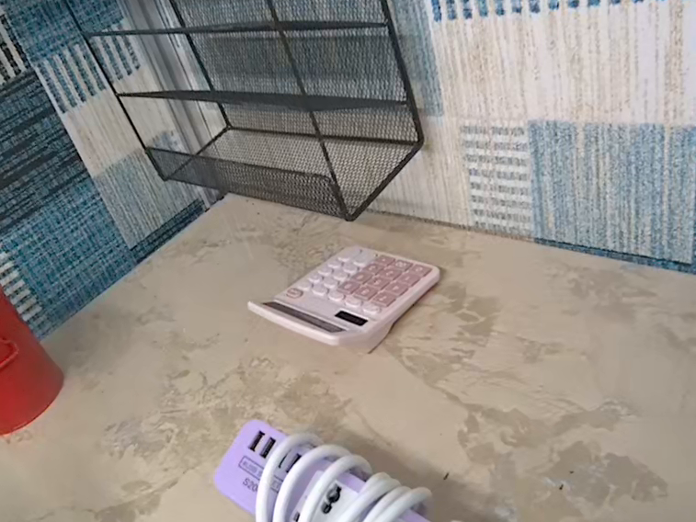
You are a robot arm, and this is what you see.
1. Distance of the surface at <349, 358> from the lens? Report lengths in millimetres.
Around 537 mm.
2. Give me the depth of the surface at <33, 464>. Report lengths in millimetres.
545 mm, roughly.
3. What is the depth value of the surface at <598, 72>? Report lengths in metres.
Roughly 0.497 m.
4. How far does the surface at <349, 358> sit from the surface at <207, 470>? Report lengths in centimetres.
~14.8 cm
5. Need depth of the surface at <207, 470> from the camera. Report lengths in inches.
19.0 in or so.
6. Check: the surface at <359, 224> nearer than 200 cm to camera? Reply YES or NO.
YES
